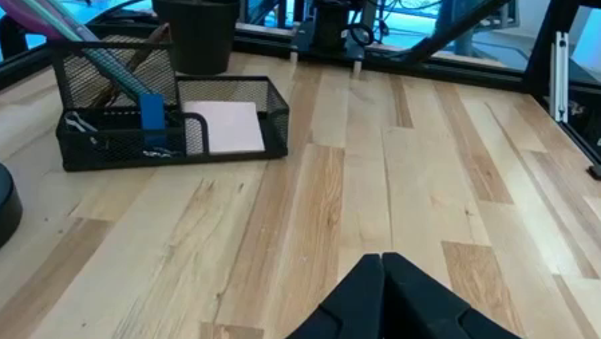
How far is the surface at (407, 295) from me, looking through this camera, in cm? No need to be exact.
8 centimetres
